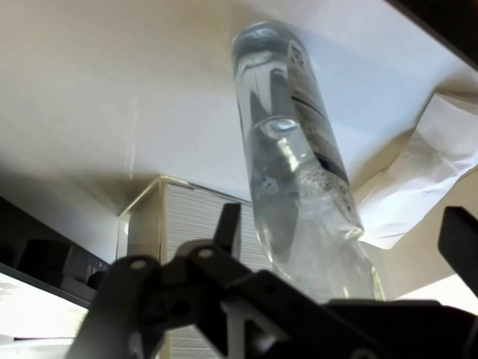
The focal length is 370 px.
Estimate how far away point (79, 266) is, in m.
0.442
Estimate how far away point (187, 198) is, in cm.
37.2
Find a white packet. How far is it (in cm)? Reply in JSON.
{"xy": [462, 126], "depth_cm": 31.8}
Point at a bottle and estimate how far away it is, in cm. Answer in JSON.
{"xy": [306, 218], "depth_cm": 16.6}
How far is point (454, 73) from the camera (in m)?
0.307
